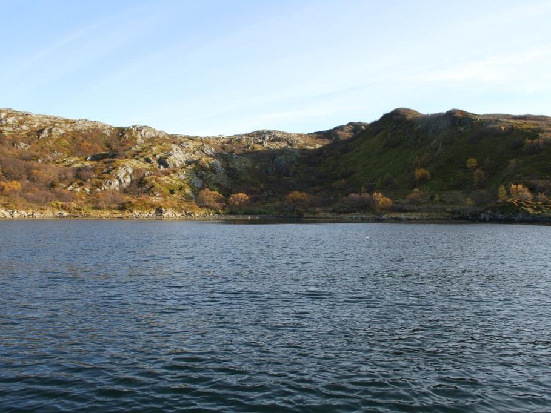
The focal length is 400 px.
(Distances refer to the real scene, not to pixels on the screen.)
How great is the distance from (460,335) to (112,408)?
2258cm

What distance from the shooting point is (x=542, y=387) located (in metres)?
20.5

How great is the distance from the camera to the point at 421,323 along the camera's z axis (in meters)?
31.0

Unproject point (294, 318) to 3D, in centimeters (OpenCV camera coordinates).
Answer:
(149, 871, 3131)

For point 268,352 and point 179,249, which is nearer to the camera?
point 268,352

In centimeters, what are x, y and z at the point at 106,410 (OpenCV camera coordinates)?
(-735, 890, 1743)

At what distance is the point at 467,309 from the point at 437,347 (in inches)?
421

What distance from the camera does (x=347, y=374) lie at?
21592mm

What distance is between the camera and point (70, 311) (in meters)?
32.0

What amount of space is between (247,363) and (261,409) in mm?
5176

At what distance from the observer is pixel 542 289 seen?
4156 centimetres

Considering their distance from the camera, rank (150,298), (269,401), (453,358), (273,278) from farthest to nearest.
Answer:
1. (273,278)
2. (150,298)
3. (453,358)
4. (269,401)

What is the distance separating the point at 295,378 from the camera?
2098cm

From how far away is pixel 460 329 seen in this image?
2959 centimetres

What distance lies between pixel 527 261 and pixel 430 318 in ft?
119

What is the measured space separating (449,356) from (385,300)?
508 inches

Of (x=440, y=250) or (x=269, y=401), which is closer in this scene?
(x=269, y=401)

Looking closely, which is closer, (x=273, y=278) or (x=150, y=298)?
(x=150, y=298)

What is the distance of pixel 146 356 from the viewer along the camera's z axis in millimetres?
23469

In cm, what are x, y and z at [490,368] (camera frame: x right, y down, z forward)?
(1194, 905, 2286)

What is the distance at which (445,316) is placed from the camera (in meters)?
32.7

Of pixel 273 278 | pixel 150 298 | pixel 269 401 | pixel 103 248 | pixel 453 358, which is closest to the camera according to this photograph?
pixel 269 401

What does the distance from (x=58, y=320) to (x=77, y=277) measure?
16.8m
